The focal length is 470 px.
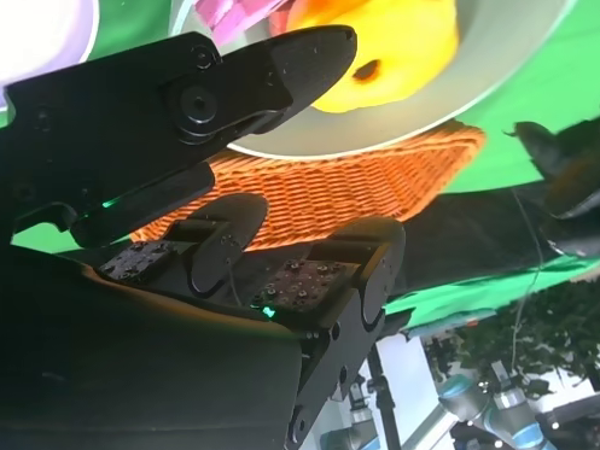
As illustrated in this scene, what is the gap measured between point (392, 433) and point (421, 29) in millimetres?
759

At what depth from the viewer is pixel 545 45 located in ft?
1.375

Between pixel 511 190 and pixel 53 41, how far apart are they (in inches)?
38.38

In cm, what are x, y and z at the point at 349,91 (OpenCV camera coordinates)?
(3.0, -8.2, 28.7)

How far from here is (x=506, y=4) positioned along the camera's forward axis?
257mm

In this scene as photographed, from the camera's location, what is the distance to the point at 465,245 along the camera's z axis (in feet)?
3.206

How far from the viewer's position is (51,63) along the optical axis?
0.291 metres

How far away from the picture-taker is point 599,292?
3.473 meters

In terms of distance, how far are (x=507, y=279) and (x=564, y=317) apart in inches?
119.87

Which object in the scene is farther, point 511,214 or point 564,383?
point 564,383

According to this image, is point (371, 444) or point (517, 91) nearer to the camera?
point (517, 91)

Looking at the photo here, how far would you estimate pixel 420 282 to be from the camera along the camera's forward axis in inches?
37.06

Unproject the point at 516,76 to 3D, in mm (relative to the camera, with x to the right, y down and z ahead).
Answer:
(213, -147, 457)

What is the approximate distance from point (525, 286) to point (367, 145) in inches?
42.35

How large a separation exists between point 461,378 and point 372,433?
1.137 feet

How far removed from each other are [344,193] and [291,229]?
69mm

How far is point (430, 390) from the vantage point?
1.849 metres

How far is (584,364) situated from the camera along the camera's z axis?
137.56 inches

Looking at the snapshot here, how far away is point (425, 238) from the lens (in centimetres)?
97.0

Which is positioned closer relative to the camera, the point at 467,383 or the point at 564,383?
the point at 467,383

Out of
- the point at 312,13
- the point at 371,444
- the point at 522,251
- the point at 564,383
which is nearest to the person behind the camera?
the point at 312,13

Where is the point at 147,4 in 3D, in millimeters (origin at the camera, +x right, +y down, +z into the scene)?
(-91, -132, 281)

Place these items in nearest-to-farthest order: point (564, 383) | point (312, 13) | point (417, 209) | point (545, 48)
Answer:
1. point (312, 13)
2. point (545, 48)
3. point (417, 209)
4. point (564, 383)
